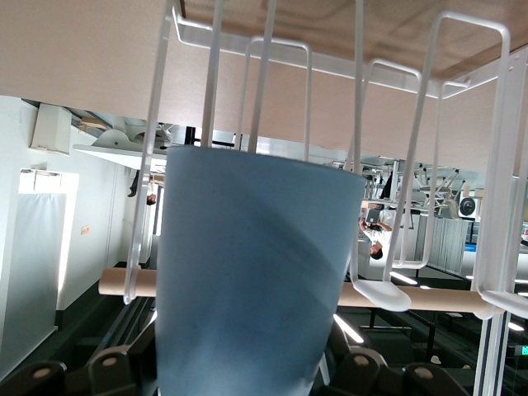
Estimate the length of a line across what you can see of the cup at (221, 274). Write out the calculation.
True size ~ 6.5 cm
Opposite edges: (157, 269), (341, 285)
Size in pixels = sqrt((341 - 157)**2 + (285 - 269)**2) = 185 px
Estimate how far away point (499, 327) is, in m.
0.773
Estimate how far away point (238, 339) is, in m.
0.100
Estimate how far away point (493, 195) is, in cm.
21.1
